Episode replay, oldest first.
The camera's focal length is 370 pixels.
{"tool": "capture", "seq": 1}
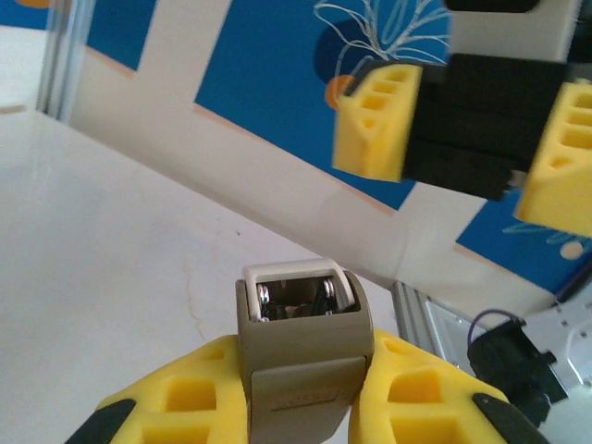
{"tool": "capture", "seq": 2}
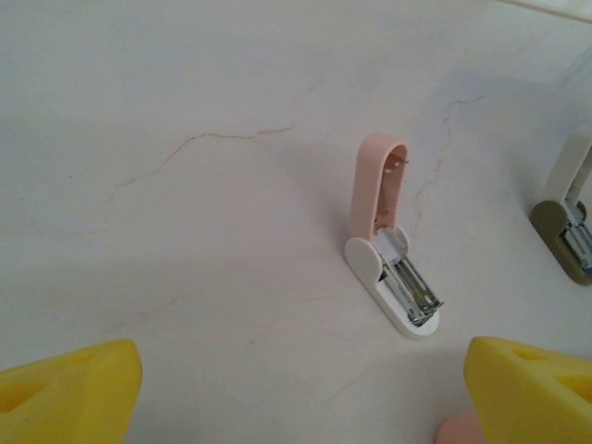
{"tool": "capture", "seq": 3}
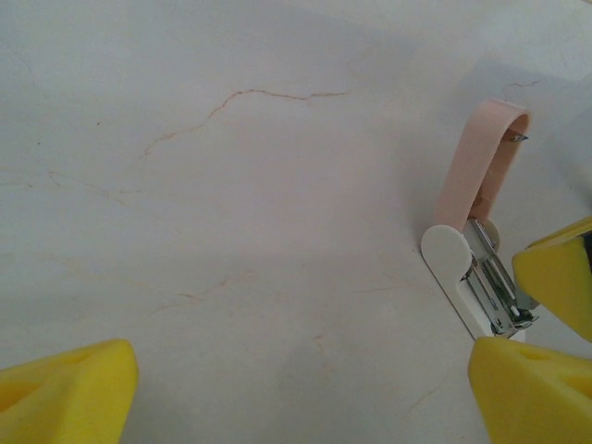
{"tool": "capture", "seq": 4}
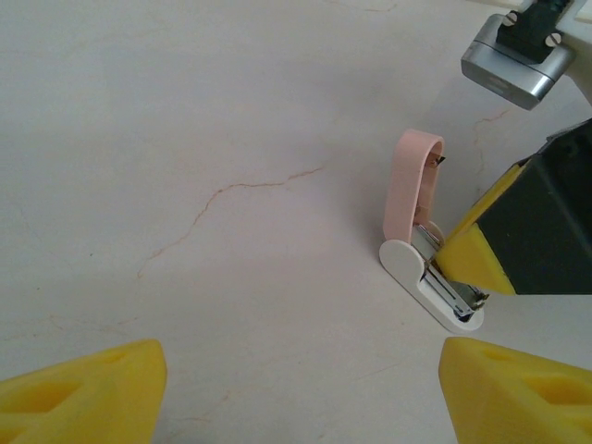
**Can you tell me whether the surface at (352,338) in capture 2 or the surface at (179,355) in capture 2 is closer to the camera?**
It's the surface at (179,355) in capture 2.

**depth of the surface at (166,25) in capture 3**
Close to 19.0 centimeters.

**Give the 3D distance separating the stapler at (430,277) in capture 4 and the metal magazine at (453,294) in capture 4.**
Around 1.5 centimeters, point to point.

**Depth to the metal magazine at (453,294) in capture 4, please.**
That's 19.0 centimeters.

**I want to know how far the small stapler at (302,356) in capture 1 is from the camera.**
Somewhere near 7.2 centimeters.

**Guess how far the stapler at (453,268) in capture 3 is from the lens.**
It's roughly 16.2 centimeters from the lens.

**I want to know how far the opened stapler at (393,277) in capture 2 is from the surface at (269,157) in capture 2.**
About 10.8 centimeters apart.

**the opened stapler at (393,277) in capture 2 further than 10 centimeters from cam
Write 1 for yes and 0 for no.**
1

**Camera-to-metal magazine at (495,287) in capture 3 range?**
Close to 15.9 centimeters.

